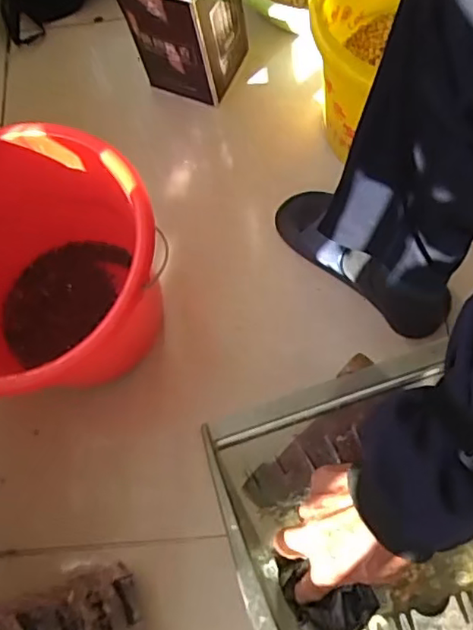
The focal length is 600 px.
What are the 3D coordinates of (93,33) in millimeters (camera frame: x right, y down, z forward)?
(-227, -450, 940)

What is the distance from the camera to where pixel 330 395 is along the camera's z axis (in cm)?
57.1

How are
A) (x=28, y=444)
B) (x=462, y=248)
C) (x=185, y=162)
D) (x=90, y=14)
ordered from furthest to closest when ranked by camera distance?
(x=90, y=14)
(x=185, y=162)
(x=28, y=444)
(x=462, y=248)

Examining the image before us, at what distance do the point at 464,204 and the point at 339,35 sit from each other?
16.18 inches

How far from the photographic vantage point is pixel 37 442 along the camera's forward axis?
77.3cm

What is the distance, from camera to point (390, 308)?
2.339 ft

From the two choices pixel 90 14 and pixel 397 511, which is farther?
pixel 90 14

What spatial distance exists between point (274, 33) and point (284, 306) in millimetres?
447

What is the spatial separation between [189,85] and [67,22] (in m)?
0.277

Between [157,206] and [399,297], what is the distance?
0.367 meters

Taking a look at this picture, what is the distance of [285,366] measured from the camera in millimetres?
773

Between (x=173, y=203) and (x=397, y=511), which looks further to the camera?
(x=173, y=203)

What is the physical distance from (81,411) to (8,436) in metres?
0.097

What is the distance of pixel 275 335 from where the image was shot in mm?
788

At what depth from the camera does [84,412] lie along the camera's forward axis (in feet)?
2.547

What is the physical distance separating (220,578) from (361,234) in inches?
16.92

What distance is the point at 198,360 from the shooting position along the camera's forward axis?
0.780m

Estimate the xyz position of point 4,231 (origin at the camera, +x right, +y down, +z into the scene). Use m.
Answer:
(-0.272, -0.099, 0.709)

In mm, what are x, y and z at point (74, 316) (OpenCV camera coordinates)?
(-208, 0, 779)

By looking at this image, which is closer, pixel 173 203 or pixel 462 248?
pixel 462 248

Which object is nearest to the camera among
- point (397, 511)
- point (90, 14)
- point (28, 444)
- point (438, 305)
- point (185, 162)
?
point (397, 511)

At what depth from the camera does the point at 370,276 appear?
0.701 meters

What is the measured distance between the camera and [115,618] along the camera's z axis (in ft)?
2.091
